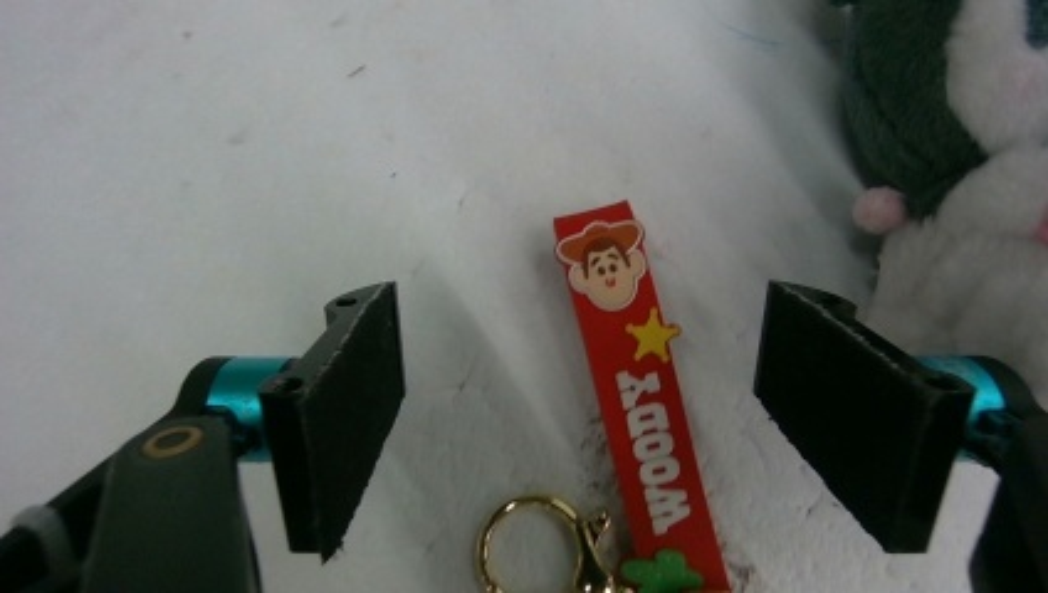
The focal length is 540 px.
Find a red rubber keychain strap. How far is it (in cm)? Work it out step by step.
Position in the image: (626, 332)
Opposite edges: (601, 414), (680, 393)
Apparent size = √((680 − 601)² + (414 − 393)²) = 82 px
Real size ≈ 1.6 cm
Distance = focal length × real size / apparent size = 540 × 1.6 / 82 = 10.5 cm
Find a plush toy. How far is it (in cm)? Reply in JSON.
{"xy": [947, 55], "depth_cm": 9.1}
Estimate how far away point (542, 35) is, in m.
0.13
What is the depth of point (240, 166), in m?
0.12
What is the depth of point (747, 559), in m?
0.11
